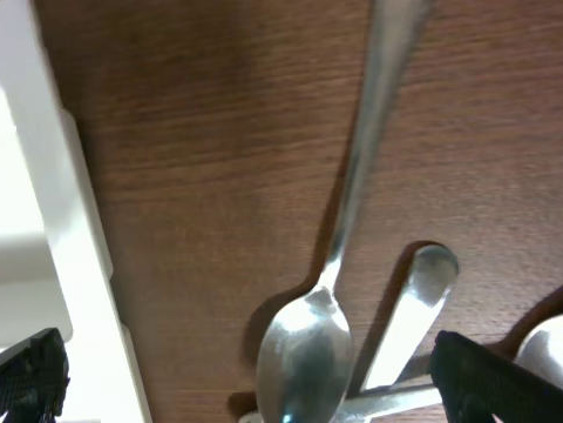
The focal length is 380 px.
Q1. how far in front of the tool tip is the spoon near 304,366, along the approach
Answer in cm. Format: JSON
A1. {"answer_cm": 5.8}

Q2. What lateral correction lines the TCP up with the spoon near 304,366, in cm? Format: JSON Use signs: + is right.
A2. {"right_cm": 2.6}

